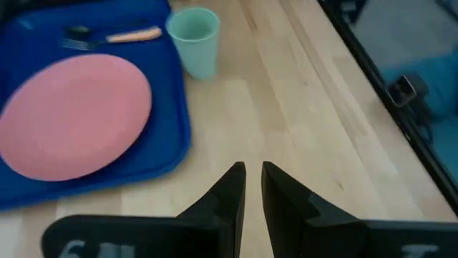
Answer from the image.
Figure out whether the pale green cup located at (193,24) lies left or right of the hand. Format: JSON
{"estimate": "left"}

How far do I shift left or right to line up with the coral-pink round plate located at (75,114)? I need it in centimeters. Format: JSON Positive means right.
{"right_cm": -29.6}

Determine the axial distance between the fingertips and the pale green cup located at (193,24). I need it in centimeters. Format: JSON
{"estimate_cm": 35.4}

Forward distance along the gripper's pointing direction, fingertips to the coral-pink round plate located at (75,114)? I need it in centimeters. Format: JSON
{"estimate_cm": 30.7}

